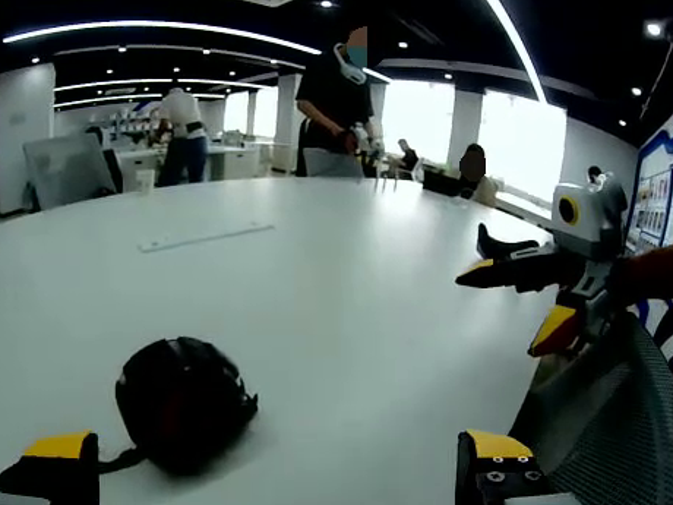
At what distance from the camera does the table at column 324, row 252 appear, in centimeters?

59.0 centimeters

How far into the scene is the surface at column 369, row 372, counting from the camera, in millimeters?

301 millimeters

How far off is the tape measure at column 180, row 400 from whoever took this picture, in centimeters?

15.0 centimeters

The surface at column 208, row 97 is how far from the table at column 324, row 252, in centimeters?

635.7 centimeters

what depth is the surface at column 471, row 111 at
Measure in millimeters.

4807 millimeters

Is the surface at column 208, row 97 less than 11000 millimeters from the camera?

Yes

